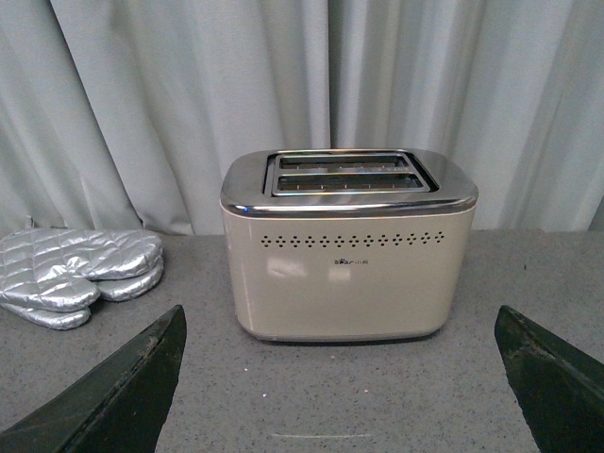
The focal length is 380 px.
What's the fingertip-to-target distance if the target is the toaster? I estimate 24.6 cm.
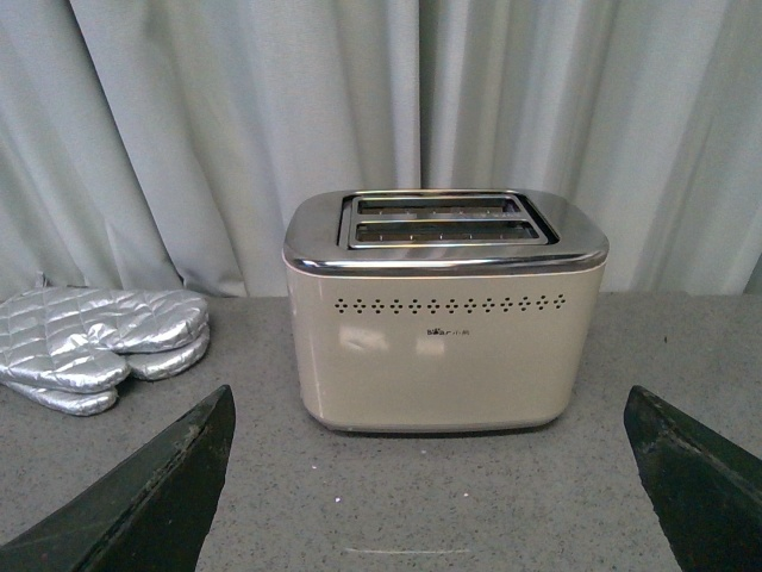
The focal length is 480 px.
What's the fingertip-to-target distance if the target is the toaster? I estimate 24.7 cm.
